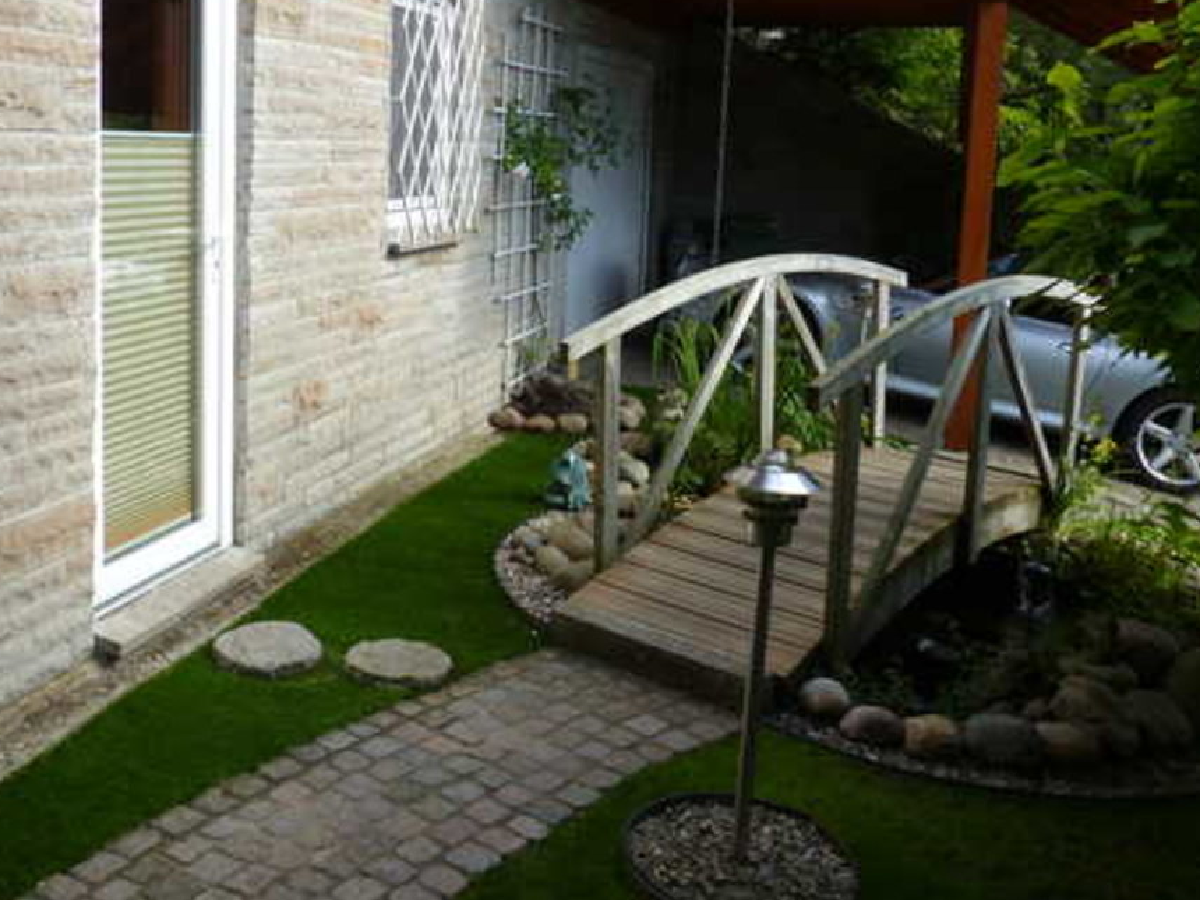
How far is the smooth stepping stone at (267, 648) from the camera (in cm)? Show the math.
Edge pixels: (211, 652), (322, 644)
True span ≈ 33.5 cm
Apparent span = √((322 − 211)² + (652 − 644)²) = 111 px
Focal length ≈ 1210 px
Distance = focal length × true span ÷ apparent span = 1210 × 33.5 ÷ 111 = 365.2 cm
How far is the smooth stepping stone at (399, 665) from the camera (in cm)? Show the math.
Edge pixels: (344, 654), (453, 669)
True span ≈ 32.5 cm
Apparent span = √((453 − 344)² + (669 − 654)²) = 110 px
Distance = focal length × true span ÷ apparent span = 1210 × 32.5 ÷ 110 = 357.5 cm
